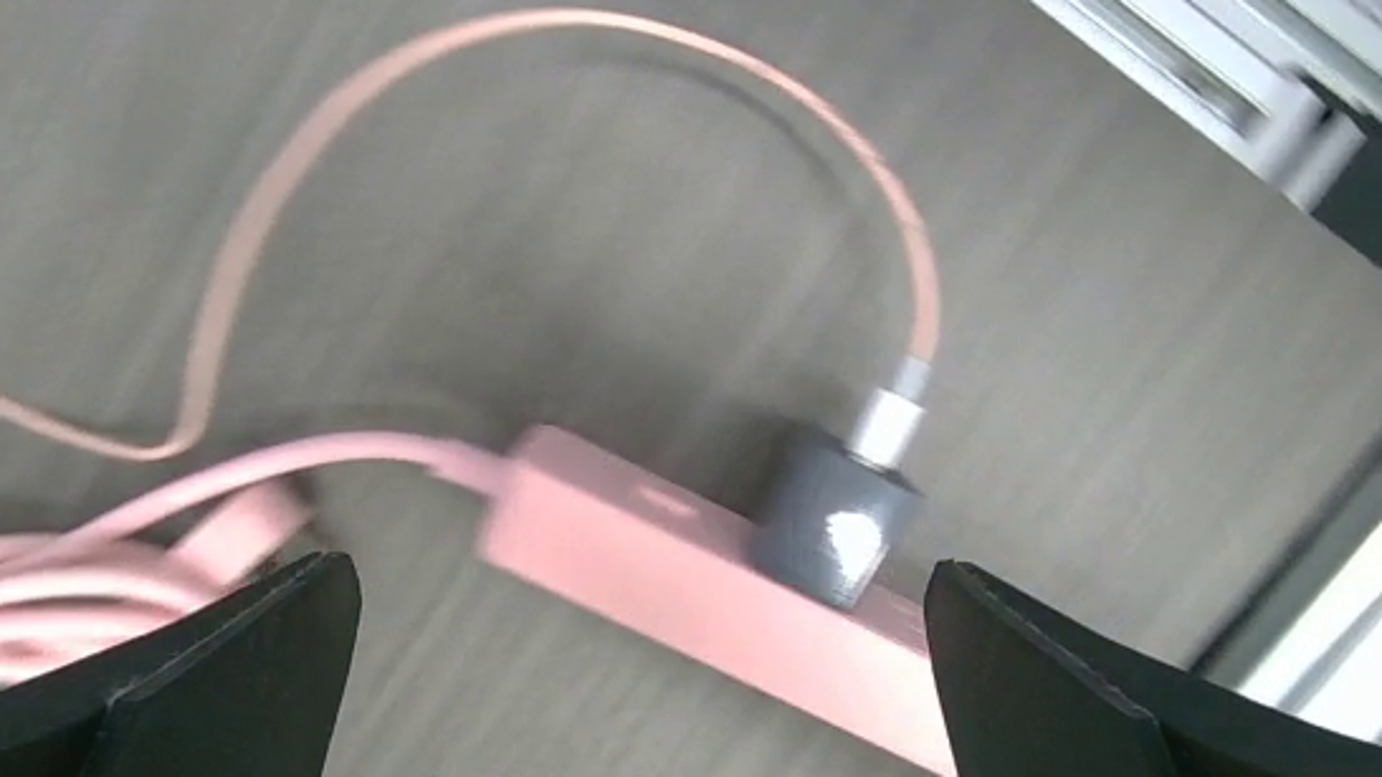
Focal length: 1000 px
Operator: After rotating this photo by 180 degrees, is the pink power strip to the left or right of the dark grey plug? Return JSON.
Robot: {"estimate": "right"}
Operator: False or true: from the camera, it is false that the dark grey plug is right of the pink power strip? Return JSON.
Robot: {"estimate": "false"}
